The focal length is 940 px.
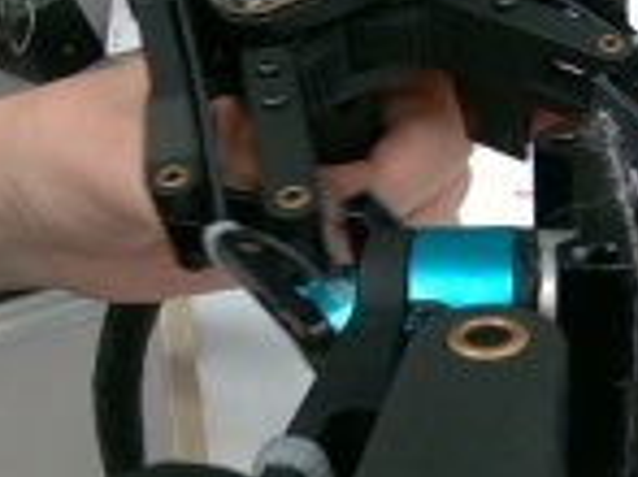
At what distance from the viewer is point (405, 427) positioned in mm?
66

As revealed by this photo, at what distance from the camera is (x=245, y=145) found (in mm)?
200

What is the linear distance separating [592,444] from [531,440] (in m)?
0.03

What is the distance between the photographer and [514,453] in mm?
62

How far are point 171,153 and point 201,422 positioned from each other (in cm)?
18.5

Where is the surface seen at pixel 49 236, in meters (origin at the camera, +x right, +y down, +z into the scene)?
(-0.066, 0.000, 0.262)

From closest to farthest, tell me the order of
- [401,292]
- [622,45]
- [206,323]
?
[401,292]
[622,45]
[206,323]

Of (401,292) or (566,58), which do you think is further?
(566,58)

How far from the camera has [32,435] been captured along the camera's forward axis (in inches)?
55.11

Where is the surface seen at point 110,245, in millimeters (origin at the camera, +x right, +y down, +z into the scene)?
(-50, 2, 256)

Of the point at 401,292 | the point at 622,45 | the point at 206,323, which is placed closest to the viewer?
the point at 401,292

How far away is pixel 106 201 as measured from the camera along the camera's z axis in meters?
0.24

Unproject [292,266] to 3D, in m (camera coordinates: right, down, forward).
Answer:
(-0.004, 0.005, 0.170)

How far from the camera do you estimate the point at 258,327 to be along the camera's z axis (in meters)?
0.38

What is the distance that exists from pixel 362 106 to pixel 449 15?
0.04 metres

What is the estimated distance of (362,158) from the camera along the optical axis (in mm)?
231

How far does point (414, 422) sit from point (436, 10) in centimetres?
14.5

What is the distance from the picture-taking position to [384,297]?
0.09 meters

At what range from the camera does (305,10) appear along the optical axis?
0.19 m

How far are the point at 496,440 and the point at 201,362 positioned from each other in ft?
1.04

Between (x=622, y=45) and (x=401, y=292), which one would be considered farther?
(x=622, y=45)

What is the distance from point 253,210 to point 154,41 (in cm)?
4.5
